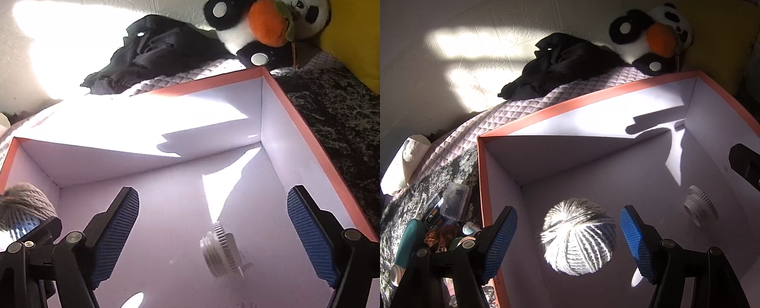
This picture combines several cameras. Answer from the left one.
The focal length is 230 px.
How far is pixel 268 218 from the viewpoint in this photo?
0.26 metres

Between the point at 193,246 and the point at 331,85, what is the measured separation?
0.42 m

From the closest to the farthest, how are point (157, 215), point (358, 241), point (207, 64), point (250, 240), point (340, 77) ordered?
point (358, 241), point (250, 240), point (157, 215), point (340, 77), point (207, 64)

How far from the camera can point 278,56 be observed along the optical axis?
0.44 metres

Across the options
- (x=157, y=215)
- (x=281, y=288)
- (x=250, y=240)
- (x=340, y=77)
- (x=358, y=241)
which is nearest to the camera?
(x=358, y=241)

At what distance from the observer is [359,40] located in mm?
366

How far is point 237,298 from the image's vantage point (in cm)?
20.4

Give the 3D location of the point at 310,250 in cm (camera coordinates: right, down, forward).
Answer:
(4.9, 4.3, 8.1)

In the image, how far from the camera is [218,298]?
0.21 m

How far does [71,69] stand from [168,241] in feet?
1.92

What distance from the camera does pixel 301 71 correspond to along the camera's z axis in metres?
0.45

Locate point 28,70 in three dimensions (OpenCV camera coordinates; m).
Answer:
(-0.516, -0.240, 0.554)

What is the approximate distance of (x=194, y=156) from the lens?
0.34 metres

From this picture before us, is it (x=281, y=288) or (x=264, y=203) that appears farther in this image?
(x=264, y=203)

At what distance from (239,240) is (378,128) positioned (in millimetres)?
320

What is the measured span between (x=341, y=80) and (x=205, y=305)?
498 mm

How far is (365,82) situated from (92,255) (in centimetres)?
56.1

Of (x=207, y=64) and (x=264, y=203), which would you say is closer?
(x=264, y=203)

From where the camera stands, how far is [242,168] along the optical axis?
1.018 ft

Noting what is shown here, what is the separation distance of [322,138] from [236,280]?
253 millimetres

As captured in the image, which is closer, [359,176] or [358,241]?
[358,241]

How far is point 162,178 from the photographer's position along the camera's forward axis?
33.2cm

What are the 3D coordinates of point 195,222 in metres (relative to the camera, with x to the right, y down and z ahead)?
(0.006, 0.085, 0.277)
